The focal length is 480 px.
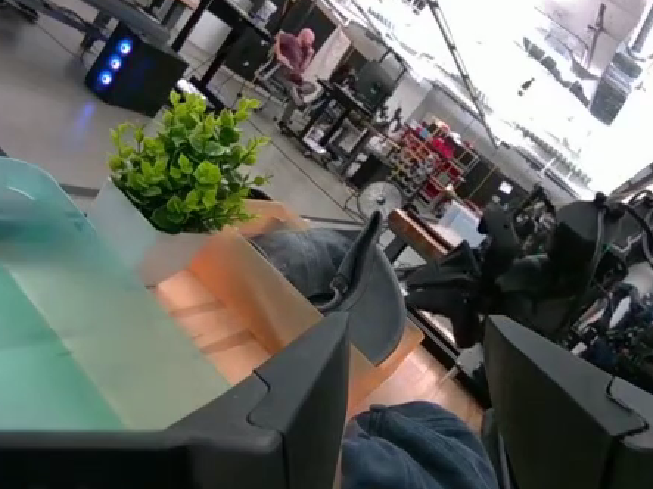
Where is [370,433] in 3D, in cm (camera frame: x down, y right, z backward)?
(15.9, 3.7, -39.5)

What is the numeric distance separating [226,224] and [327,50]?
4.819 metres

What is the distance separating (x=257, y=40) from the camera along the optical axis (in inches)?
183.61

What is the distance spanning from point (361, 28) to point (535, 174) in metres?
2.350

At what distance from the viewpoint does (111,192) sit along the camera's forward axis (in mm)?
393

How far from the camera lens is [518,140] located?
15.343 ft

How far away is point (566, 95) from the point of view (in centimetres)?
454.3

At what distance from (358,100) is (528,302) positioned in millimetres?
4744

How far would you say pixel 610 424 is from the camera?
0.185 ft

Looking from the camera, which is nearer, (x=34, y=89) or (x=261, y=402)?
(x=261, y=402)

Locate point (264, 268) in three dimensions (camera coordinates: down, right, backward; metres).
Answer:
(0.023, -0.056, -0.451)

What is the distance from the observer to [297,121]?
196.27 inches

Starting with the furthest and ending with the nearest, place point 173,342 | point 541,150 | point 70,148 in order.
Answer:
point 541,150, point 70,148, point 173,342

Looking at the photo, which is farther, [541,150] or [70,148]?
[541,150]

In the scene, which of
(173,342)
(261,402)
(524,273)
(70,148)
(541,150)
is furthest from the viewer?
(541,150)

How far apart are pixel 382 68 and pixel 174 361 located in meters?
5.060

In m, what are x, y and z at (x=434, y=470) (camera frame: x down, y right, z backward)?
(0.184, 0.087, -0.375)

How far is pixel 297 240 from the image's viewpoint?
549 millimetres

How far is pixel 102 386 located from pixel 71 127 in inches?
117.90

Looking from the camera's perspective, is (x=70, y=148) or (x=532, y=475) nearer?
(x=532, y=475)

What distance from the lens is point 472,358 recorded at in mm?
762

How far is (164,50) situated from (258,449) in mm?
4000

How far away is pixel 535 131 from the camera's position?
4.644 m
